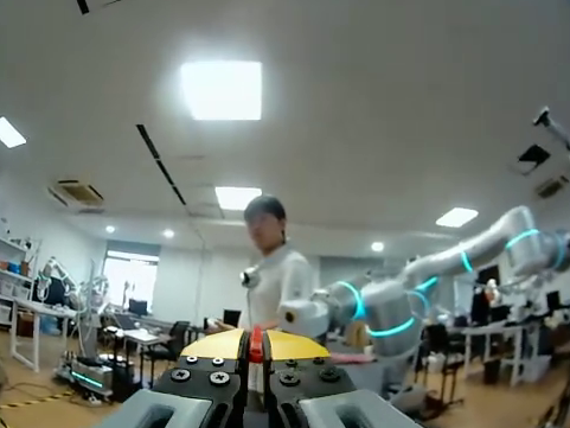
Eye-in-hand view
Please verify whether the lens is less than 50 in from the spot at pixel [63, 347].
No.
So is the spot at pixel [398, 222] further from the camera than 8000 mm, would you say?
No.
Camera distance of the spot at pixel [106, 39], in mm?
1087 mm.
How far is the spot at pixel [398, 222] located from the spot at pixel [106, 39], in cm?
445.0 cm.
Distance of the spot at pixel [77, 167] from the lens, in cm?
242.3 cm.
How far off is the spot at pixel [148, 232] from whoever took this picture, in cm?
436.4 cm.
